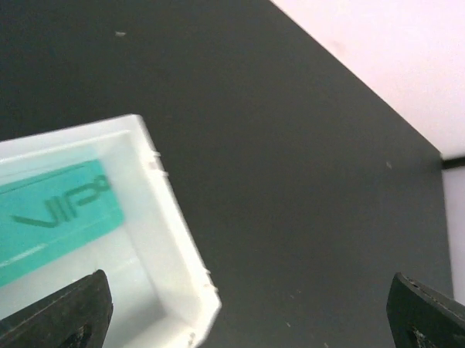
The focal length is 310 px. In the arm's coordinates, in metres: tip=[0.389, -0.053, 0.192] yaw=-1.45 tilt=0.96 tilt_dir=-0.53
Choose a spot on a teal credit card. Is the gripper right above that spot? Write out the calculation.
Teal credit card: pixel (54, 211)
Going straight down, the gripper lands at: (94, 276)
Error right in the image ≈ -0.036 m
Error up in the image ≈ 0.045 m
Image right, in the arm's axes = (cos(yaw), sin(yaw)) = (cos(-1.45), sin(-1.45)) = (0.121, -0.993)
Image up, in the arm's axes = (-sin(yaw), cos(yaw)) = (0.993, 0.121)
Move = error right · image right + error up · image up = -0.036 · (0.121, -0.993) + 0.045 · (0.993, 0.121) = (0.040, 0.041) m
New position = tip + move = (0.389, -0.053) + (0.040, 0.041) = (0.429, -0.012) m
Distance to move = √(0.040² + 0.041²) = 0.057 m
Lined up (within 0.02 m)? 0.057 ≥ 0.02, so no
